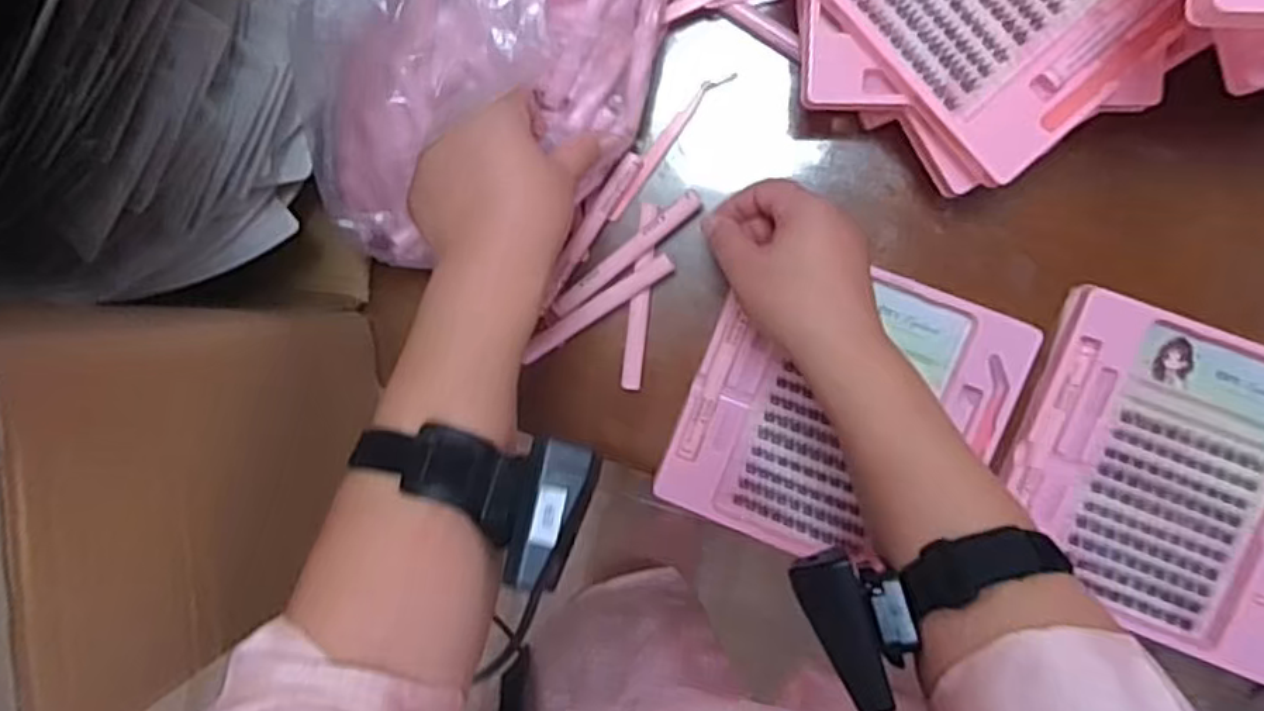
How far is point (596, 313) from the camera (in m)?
0.580
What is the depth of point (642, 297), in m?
0.577
